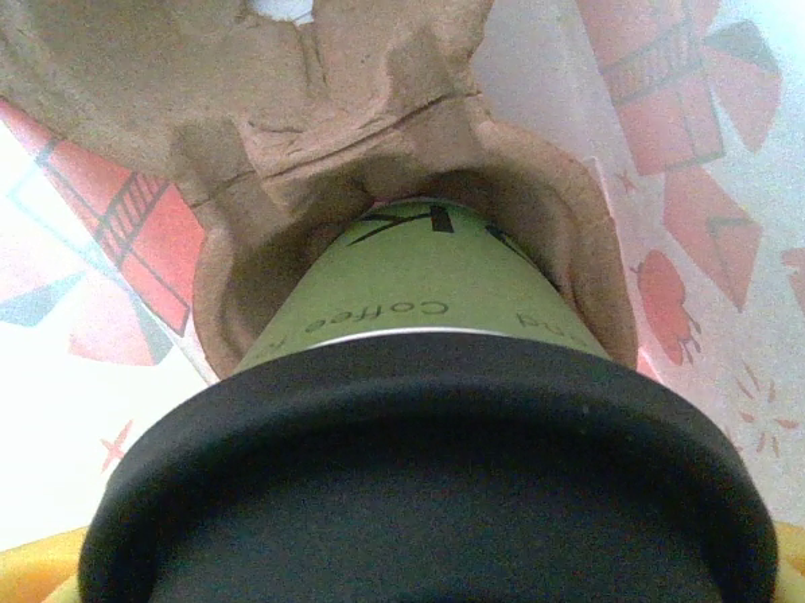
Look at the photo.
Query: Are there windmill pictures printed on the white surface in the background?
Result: Yes, there are
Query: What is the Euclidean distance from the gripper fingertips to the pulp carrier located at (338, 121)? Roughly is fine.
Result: about 9 cm
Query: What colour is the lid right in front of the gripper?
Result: The lid right in front of the gripper is black.
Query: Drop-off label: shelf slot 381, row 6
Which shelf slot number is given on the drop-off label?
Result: The label gives shelf slot 381.
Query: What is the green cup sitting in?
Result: A brown pulp carrier
